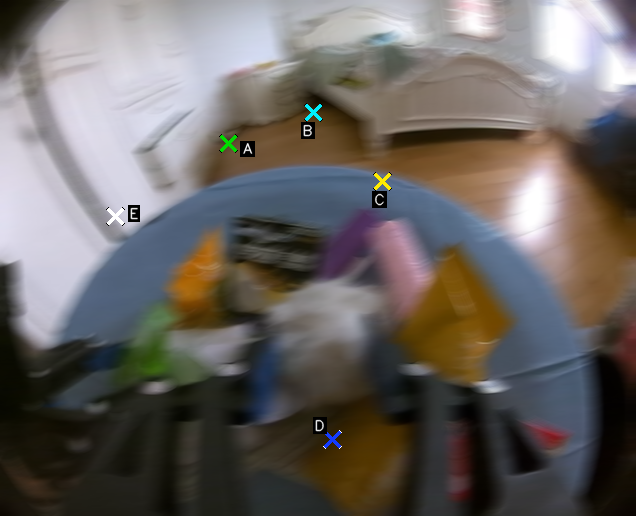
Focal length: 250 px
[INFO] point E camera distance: 566 mm
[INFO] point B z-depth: 2178 mm
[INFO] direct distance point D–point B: 2659 mm
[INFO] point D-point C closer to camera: point D
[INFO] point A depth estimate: 2044 mm
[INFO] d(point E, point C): 783 mm
